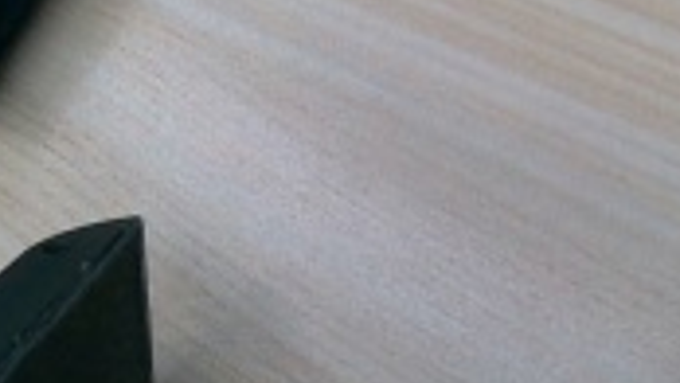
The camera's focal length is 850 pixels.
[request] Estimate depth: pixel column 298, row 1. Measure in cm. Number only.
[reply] 14
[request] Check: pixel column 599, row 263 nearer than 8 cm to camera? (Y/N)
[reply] N.
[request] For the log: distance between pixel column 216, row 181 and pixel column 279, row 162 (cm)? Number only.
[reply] 1
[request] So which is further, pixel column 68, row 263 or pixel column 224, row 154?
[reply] pixel column 224, row 154
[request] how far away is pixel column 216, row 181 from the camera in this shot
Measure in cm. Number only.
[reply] 12
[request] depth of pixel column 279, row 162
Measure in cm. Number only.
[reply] 13
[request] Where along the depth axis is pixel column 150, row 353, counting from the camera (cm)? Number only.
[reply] 11
